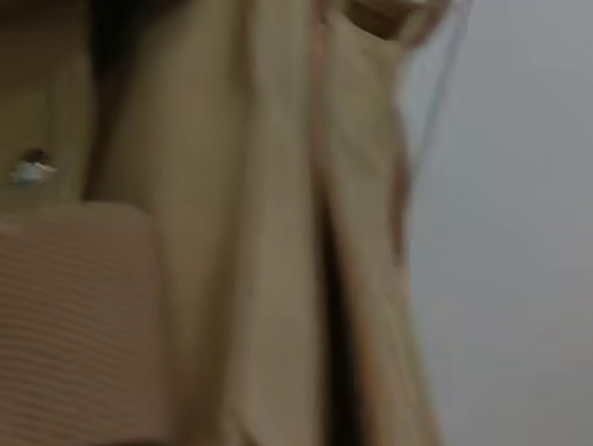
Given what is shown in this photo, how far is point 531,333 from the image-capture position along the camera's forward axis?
2.118ft

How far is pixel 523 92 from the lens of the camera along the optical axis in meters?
0.656

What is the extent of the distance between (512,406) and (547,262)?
0.087 metres

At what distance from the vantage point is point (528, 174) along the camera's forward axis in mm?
652

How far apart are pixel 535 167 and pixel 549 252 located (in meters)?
0.051

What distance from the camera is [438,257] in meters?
0.669

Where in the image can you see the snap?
(32, 169)

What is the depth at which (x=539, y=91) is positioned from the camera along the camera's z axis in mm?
653

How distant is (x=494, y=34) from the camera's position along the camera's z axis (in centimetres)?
66.5

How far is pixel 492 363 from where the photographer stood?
2.144ft

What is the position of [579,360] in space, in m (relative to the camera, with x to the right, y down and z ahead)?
(0.163, 0.078, 0.635)

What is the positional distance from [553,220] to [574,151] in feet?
0.140

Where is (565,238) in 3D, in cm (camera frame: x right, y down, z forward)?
(15.8, 0.8, 64.2)

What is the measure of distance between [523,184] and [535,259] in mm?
45

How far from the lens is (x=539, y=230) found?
64.7cm
